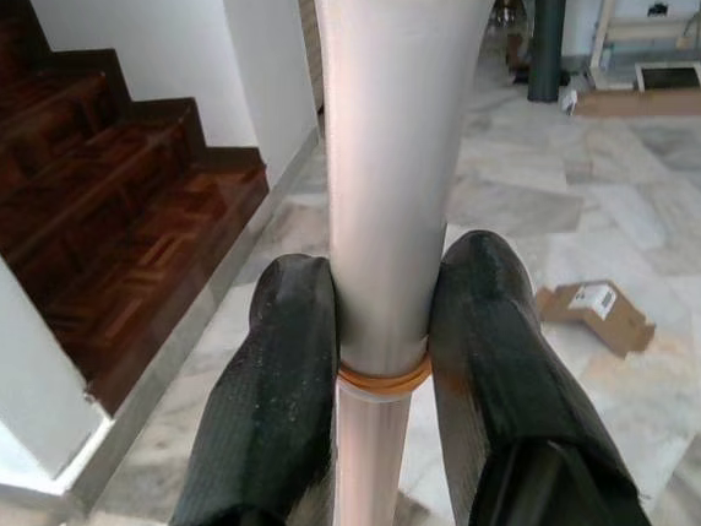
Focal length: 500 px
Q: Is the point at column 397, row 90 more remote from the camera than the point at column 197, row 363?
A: no
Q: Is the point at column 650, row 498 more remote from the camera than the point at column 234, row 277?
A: no
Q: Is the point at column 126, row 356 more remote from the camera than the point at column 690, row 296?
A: no
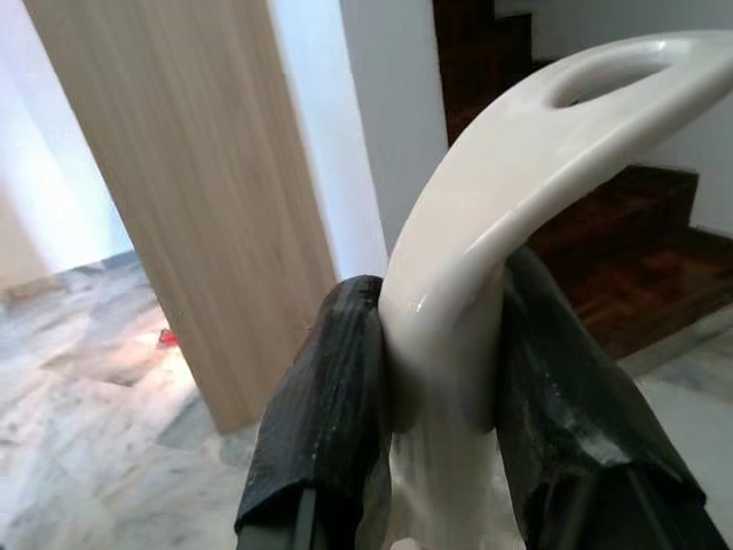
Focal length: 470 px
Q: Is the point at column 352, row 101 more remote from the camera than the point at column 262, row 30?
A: no
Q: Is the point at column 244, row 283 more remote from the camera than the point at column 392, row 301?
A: yes
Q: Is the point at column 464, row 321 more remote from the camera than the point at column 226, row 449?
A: no
